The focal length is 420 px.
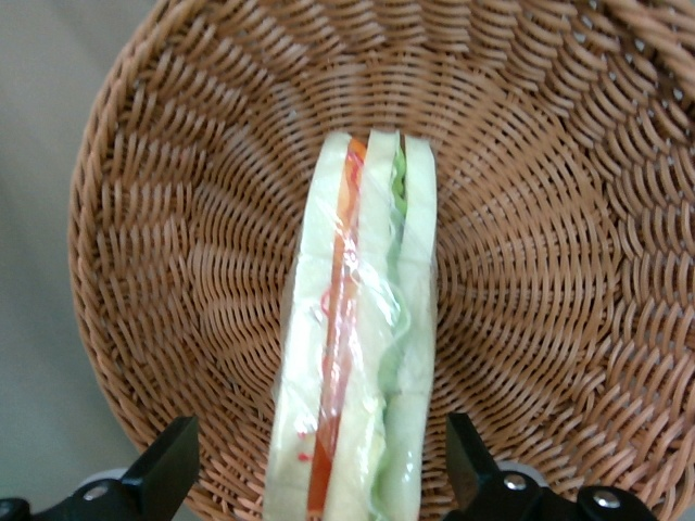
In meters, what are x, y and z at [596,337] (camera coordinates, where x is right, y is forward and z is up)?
(0.117, 0.199, -0.033)

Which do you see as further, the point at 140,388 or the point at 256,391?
the point at 256,391

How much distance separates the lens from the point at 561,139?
7.40 inches

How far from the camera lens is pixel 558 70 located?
170 mm

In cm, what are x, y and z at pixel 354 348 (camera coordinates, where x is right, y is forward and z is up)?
(0.1, 13.5, -2.6)

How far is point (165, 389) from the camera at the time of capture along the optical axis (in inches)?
9.00

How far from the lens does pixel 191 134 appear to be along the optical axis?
21.3cm

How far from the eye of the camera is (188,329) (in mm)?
244

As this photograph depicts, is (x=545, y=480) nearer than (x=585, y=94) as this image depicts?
No

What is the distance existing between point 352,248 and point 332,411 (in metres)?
0.057

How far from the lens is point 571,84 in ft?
0.556

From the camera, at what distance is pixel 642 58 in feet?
0.471

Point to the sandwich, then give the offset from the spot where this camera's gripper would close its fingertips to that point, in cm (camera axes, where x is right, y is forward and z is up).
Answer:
[358,337], offset (1.5, -2.7, 3.0)

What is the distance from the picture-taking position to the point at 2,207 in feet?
0.918

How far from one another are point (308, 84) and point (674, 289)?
0.610 feet

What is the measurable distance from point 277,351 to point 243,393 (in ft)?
0.124

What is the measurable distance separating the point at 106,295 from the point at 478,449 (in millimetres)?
188
